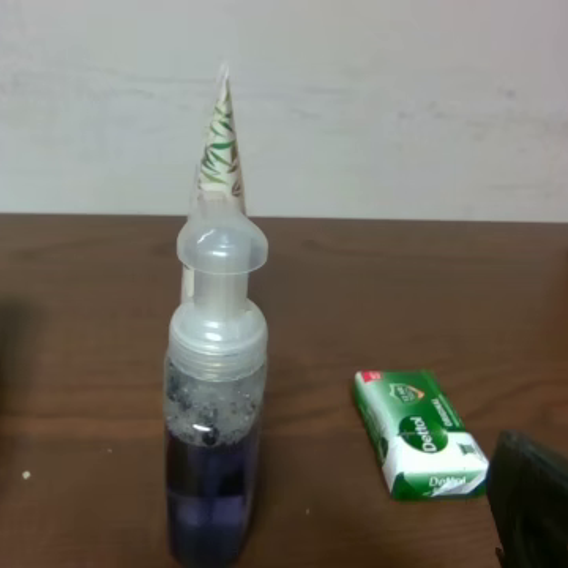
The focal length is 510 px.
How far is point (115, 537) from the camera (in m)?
0.26
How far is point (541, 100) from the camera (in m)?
0.59
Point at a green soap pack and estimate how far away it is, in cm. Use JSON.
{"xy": [433, 459], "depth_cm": 28.1}
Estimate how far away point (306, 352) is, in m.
0.40
